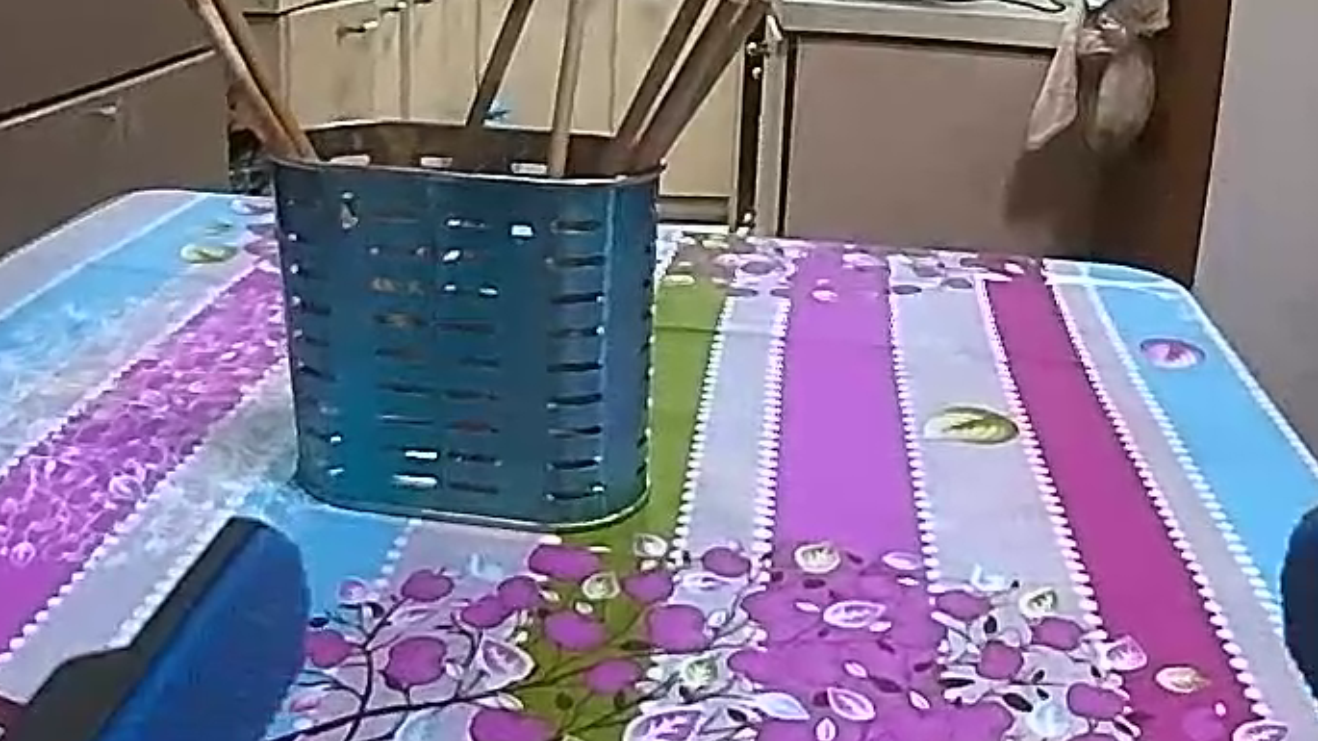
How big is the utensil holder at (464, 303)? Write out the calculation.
Actual size ≈ 15.7 cm
Edge pixels: (454, 514), (468, 128)
Size in pixels = sqrt((468 - 454)^2 + (514 - 128)^2) = 386 px
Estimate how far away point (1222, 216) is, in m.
1.602
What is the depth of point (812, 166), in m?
1.848
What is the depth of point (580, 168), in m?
0.471
